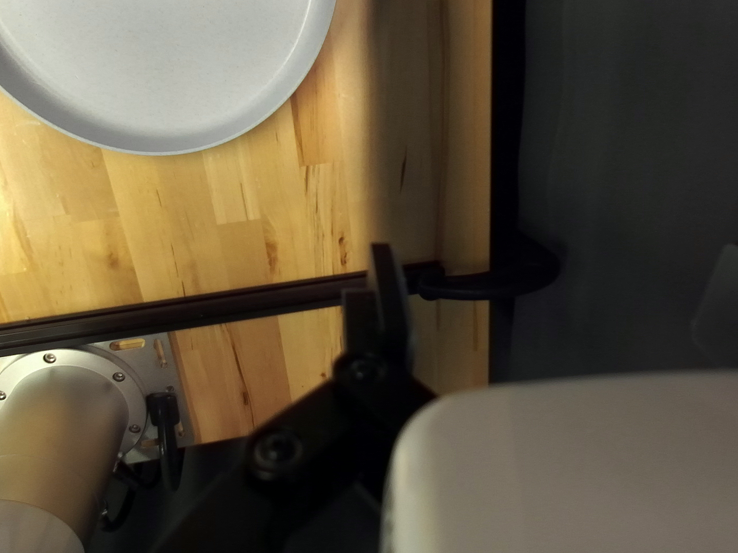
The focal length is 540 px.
Input: How far into the scene is pixel <119, 343>, counting from the camera?
Output: 44cm.
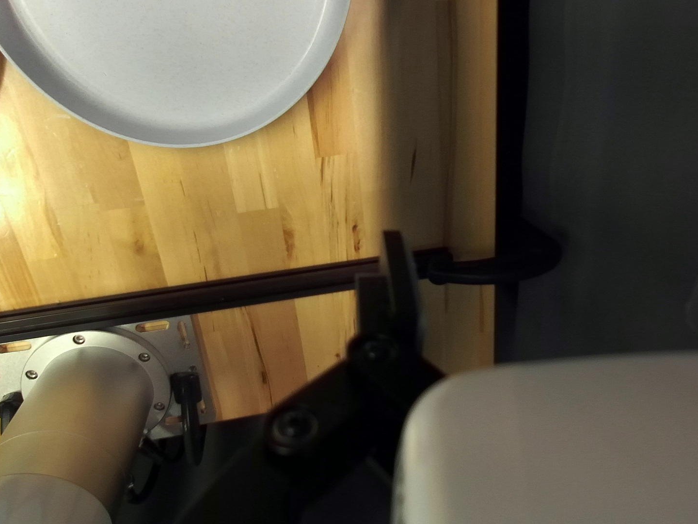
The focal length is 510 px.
Input: How far into the scene is pixel <494, 259>, counting from the camera?
Output: 44cm.
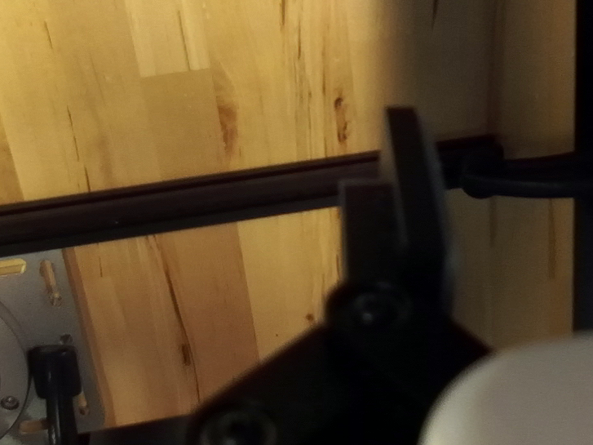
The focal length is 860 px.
Input: How far into the scene is pixel <192, 95>, counting from the camera?
Output: 43cm.
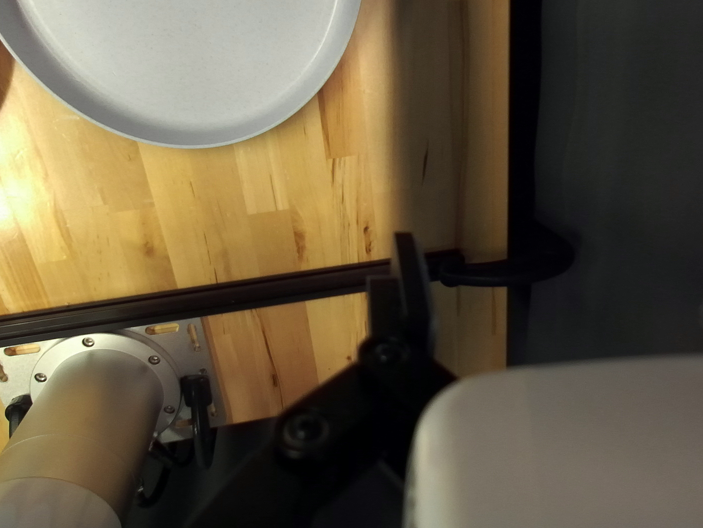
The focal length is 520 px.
Input: How far into the scene is pixel <498, 297>, counting from the camera?
Output: 49cm.
